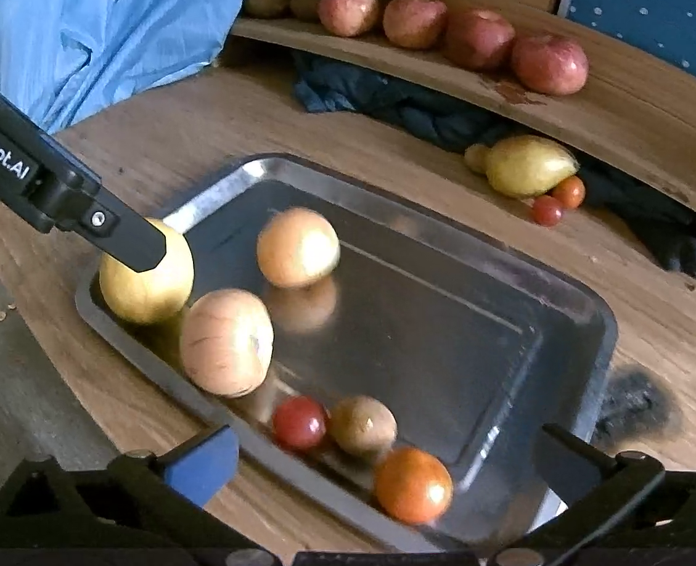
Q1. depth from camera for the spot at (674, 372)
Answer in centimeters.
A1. 23.6 centimeters

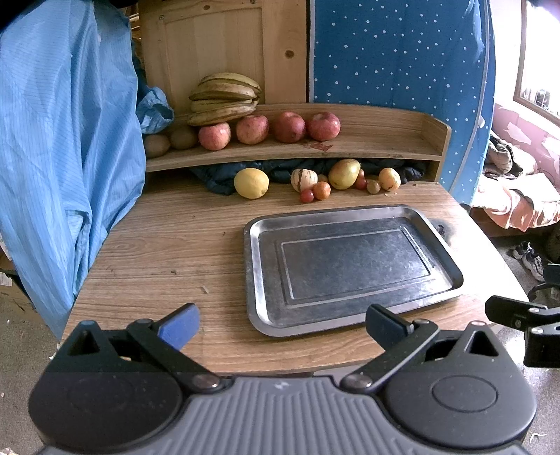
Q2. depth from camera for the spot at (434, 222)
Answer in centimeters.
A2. 40.4 centimeters

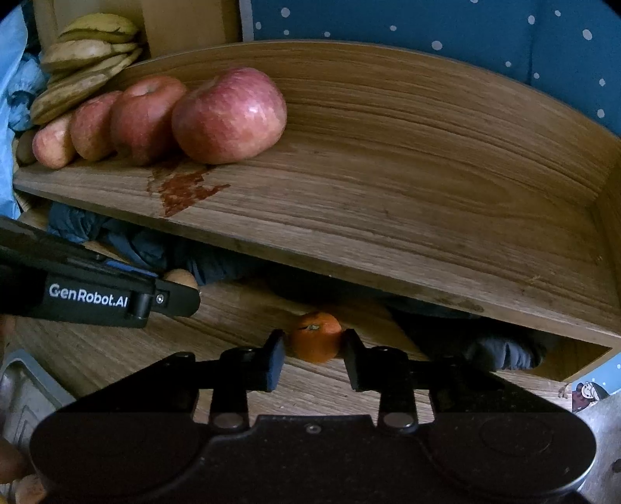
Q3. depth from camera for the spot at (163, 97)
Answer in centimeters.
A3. 14.7 centimeters

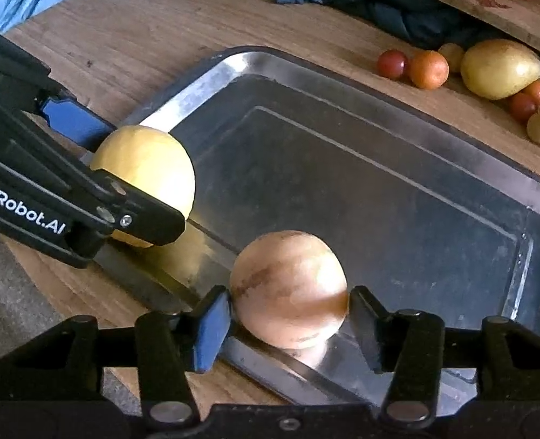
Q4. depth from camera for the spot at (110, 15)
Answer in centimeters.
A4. 34.7 centimeters

